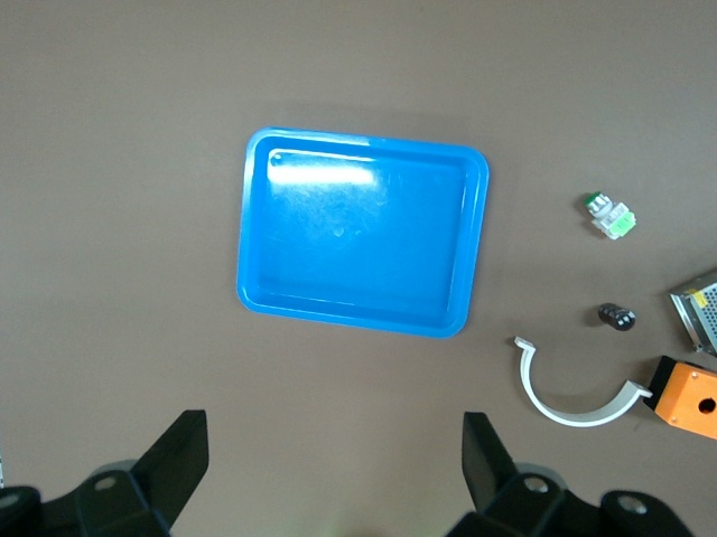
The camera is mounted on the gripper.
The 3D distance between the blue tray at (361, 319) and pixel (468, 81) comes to 36.0 centimetres.
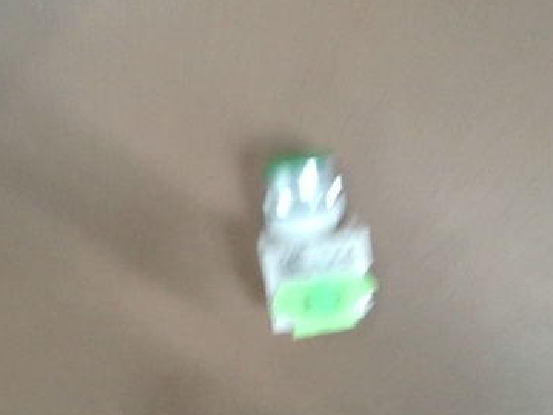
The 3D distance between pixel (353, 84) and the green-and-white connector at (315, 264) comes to 7.1 centimetres.
